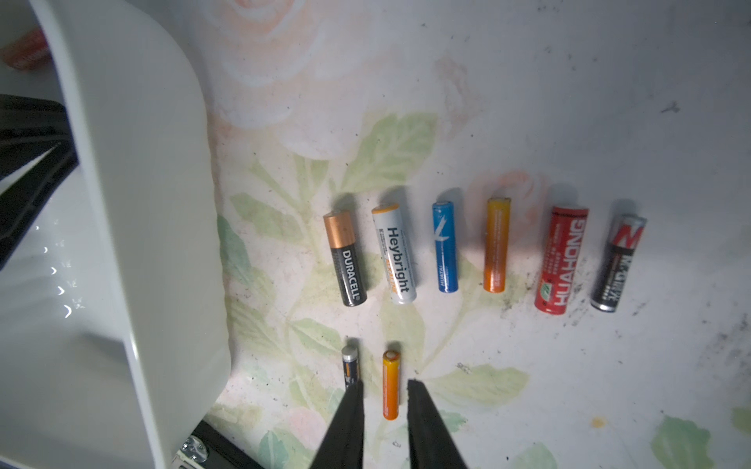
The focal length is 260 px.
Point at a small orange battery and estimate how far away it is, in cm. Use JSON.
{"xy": [390, 364], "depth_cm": 15.6}
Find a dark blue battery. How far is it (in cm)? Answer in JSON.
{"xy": [350, 362], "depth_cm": 16.0}
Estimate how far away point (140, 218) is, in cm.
10.2
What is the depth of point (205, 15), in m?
0.13
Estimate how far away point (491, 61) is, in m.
0.11
